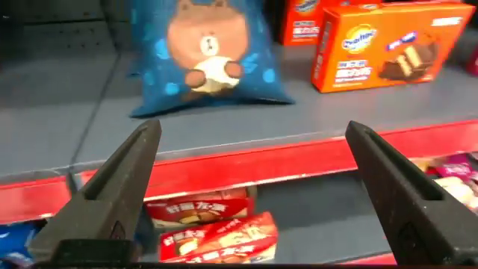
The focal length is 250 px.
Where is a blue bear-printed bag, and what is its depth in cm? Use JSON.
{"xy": [205, 52], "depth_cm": 25.4}
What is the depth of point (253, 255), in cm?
54.8
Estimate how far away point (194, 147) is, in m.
0.258
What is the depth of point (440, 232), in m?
0.066
